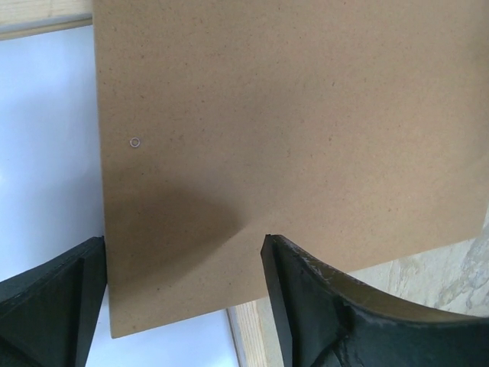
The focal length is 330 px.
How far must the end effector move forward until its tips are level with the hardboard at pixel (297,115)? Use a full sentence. Along the gripper's pointing direction, the hardboard at pixel (297,115) lies ahead of the fingertips by 6.1 centimeters.
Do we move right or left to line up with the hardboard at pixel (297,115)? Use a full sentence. The hardboard at pixel (297,115) is positioned to the gripper's right.
